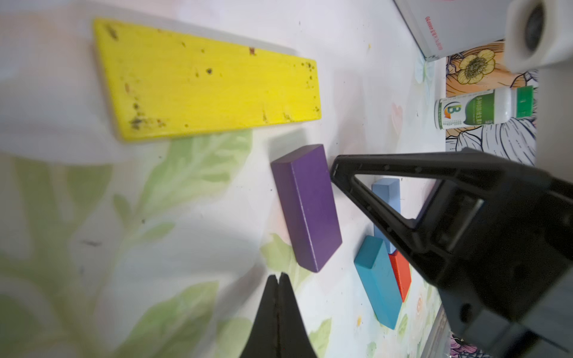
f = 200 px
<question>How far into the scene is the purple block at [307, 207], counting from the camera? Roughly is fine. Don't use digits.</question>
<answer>one hundred four millimetres</answer>
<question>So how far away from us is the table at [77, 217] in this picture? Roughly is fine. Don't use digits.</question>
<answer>fifty-eight millimetres</answer>
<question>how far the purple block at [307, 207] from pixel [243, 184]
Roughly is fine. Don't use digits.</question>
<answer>thirty-four millimetres</answer>
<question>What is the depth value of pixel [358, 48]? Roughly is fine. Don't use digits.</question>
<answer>one hundred sixty-five millimetres</answer>
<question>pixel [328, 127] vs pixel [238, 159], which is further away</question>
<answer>pixel [328, 127]</answer>
